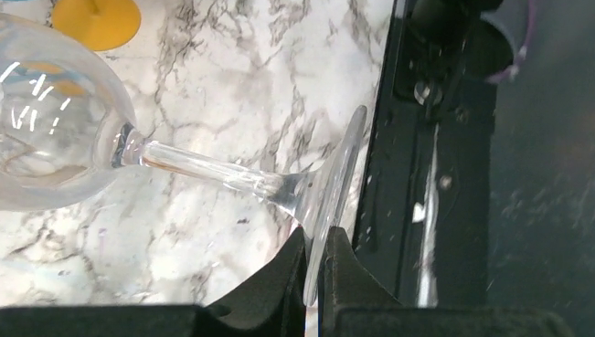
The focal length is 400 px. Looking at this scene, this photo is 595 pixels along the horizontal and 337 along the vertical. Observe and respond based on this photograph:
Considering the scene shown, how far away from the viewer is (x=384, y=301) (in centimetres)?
7.9

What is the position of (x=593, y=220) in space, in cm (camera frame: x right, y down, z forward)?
(30.0, 5.2, 36.9)

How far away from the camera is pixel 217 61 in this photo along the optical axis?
1.283ft

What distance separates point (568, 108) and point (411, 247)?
263 millimetres

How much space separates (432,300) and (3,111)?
0.307m

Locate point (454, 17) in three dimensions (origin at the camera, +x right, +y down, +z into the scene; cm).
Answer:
(15.4, -14.8, 37.9)

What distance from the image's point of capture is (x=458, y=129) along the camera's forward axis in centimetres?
39.1

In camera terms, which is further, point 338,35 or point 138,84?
point 338,35

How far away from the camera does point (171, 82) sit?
37.6cm

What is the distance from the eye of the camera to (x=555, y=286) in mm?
337

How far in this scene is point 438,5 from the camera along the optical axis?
14.95 inches

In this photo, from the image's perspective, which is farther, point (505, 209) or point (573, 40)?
point (573, 40)

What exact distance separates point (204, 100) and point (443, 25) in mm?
247

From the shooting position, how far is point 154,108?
36.3 cm

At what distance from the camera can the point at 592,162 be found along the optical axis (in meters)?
0.397

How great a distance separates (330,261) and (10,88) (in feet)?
0.356

